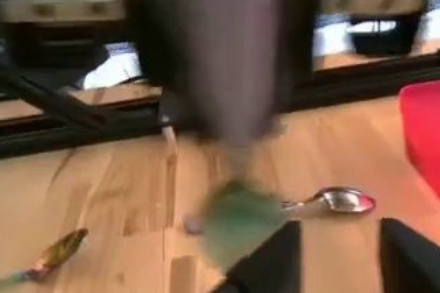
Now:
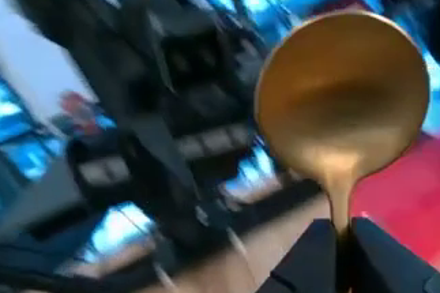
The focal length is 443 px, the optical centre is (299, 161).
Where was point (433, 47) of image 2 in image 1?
out of view
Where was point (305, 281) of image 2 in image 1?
on the gripper
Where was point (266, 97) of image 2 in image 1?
moved
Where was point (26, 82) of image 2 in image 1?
out of view
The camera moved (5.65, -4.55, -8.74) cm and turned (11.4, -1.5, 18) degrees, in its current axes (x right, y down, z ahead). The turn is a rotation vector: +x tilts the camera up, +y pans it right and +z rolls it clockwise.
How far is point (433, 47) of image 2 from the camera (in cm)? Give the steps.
In image 1: out of view, so can't triangulate
Depth ≈ 296.5 cm
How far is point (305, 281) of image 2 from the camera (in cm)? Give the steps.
In image 1: it moves with the camera, so can't triangulate
Depth ≈ 7.1 cm
